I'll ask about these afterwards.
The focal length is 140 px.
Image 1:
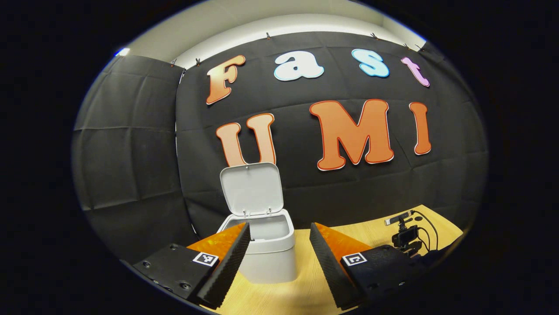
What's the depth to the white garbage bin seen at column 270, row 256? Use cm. about 30.2 cm
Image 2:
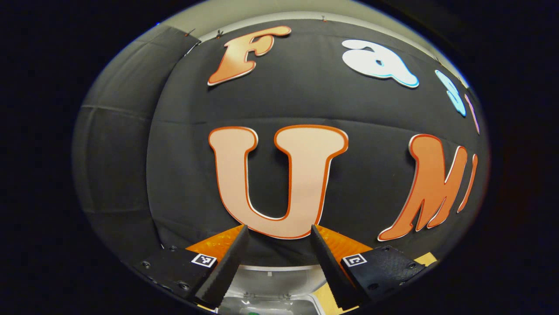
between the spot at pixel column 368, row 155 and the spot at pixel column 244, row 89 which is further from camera the spot at pixel column 244, row 89
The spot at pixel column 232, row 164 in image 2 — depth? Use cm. about 36.8 cm
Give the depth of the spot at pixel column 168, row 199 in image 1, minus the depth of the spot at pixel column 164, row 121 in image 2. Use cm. 20.6 cm
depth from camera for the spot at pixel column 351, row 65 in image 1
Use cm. about 48.7 cm
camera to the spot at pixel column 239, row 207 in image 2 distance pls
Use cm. about 36.8 cm
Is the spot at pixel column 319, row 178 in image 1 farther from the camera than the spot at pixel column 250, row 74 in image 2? yes
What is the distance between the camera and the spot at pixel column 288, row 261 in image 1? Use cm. about 31.3 cm
